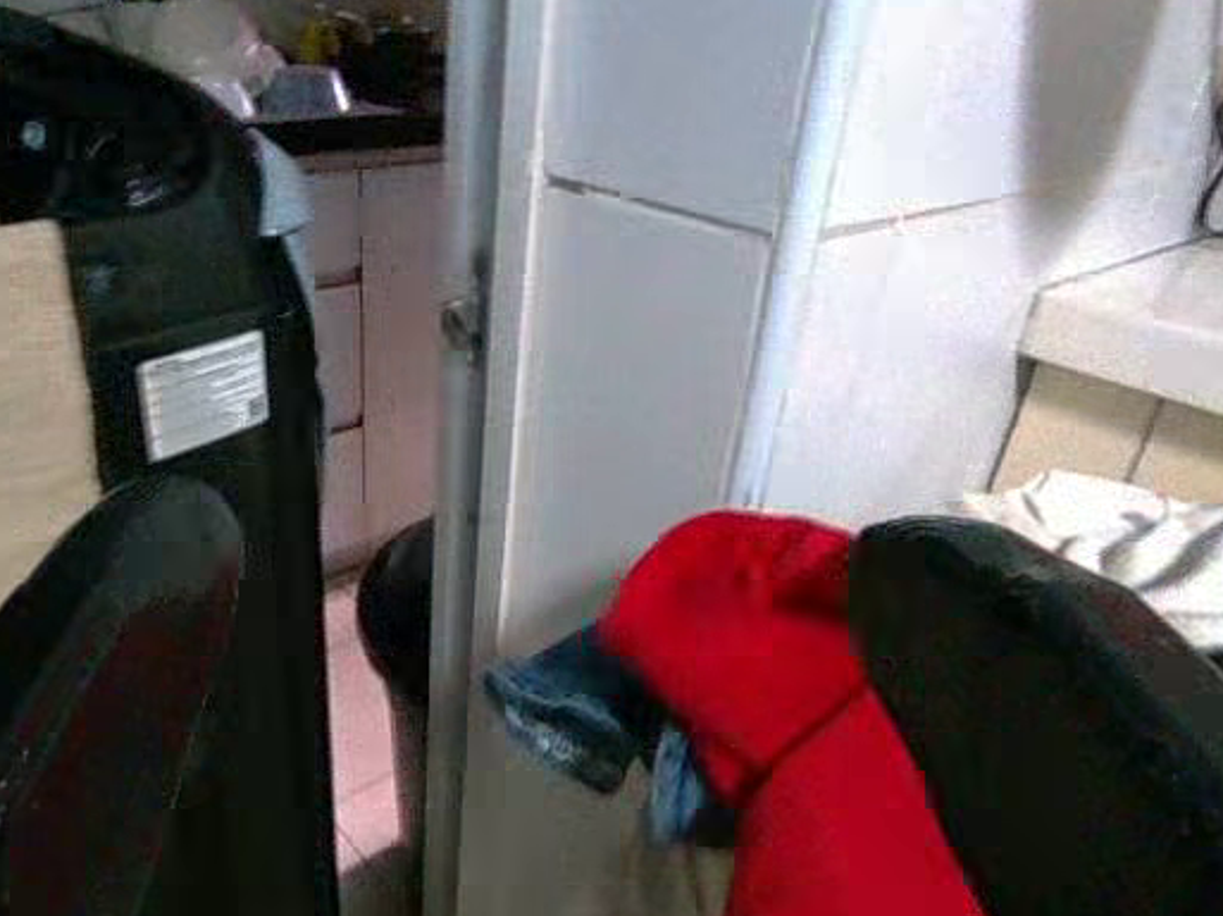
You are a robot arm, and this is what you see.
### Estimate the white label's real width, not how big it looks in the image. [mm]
41 millimetres.

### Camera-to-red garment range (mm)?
238 millimetres.

